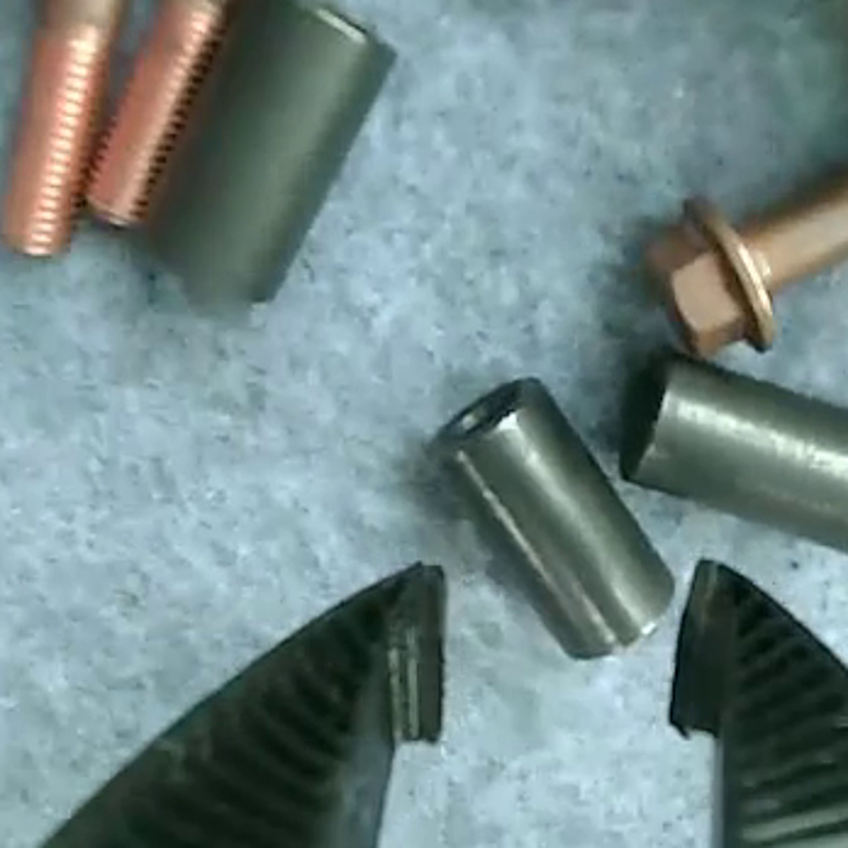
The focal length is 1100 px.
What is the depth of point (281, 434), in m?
0.148
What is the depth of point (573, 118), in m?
0.137
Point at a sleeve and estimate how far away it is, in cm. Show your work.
Pixel: (556, 517)
Edge pixels: (470, 402), (634, 644)
Apparent size = √((634 − 470)² + (644 − 402)²) = 292 px
Physical size ≈ 3.8 cm
Distance = focal length × physical size / apparent size = 1100 × 3.8 / 292 = 14.3 cm
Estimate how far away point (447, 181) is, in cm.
13.9
